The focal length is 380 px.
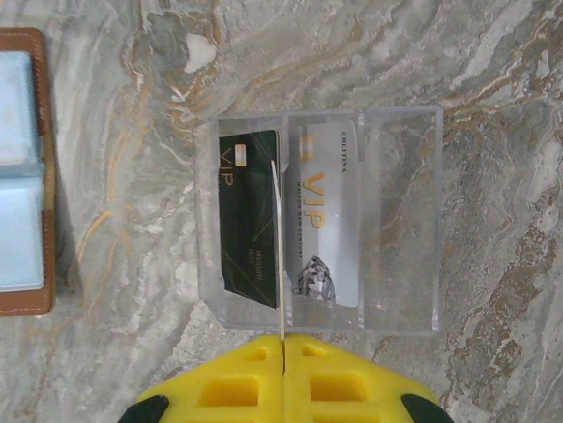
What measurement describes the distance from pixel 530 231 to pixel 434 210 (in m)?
0.064

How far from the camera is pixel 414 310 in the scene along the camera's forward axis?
0.236 meters

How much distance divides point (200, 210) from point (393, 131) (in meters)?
0.123

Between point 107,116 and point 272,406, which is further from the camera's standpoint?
point 107,116

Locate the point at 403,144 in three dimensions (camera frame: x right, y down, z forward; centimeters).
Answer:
(7.3, -4.0, 22.5)

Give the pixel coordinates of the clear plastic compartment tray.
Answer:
(402, 219)

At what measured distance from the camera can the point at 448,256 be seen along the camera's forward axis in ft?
0.766

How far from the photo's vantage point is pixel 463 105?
224 mm

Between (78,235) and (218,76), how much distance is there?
0.406 feet

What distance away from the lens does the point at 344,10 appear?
0.705 ft

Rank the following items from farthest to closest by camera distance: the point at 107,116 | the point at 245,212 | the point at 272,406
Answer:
1. the point at 107,116
2. the point at 245,212
3. the point at 272,406

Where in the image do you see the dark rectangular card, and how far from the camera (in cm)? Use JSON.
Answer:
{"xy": [251, 224], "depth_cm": 19.0}

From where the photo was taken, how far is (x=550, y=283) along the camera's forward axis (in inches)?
9.39

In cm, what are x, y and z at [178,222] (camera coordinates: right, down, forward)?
(-6.1, 0.6, 22.3)

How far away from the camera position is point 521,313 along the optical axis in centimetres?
24.0

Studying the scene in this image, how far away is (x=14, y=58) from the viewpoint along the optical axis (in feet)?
0.664

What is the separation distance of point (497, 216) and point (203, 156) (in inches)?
7.19

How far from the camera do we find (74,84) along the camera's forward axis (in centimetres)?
21.2

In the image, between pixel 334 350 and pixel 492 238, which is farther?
pixel 492 238

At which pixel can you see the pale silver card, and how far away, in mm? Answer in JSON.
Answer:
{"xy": [325, 219], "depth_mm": 177}
